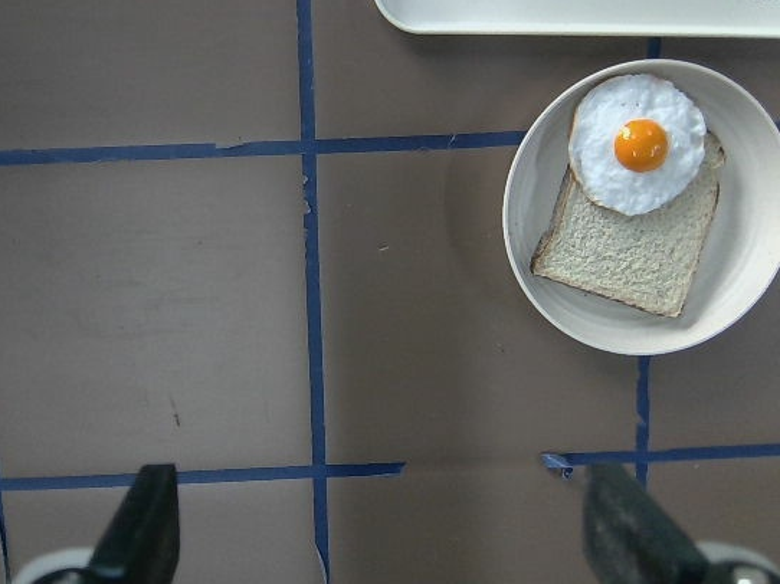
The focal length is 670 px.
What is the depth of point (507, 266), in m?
0.478
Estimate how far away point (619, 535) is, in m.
0.128
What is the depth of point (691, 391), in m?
0.493
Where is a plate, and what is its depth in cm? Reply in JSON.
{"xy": [740, 259], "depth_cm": 46.9}
